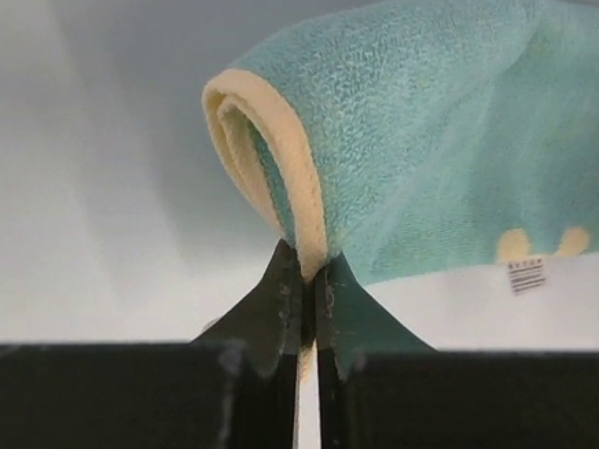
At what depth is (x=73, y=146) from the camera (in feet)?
0.605

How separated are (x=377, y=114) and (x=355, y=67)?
13mm

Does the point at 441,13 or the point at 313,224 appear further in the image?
the point at 441,13

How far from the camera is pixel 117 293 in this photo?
21.3 centimetres

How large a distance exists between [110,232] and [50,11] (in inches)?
3.02

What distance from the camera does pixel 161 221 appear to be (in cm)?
20.6

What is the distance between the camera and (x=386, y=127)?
0.479 feet

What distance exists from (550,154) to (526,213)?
0.096 feet

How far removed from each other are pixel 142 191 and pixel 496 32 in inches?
5.31

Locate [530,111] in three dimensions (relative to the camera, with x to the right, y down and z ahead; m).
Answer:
(0.100, -0.050, 0.232)

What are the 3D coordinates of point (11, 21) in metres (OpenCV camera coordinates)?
(-0.087, -0.062, 0.164)

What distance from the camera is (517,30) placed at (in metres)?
0.186

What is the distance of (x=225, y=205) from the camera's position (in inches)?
8.32

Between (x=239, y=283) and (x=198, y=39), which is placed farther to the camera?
(x=239, y=283)

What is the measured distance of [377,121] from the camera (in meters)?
0.142

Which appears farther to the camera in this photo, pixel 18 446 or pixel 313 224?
pixel 313 224

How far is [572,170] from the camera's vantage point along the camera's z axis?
259 mm

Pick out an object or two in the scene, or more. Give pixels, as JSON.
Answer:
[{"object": "towel", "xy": [465, 129]}]
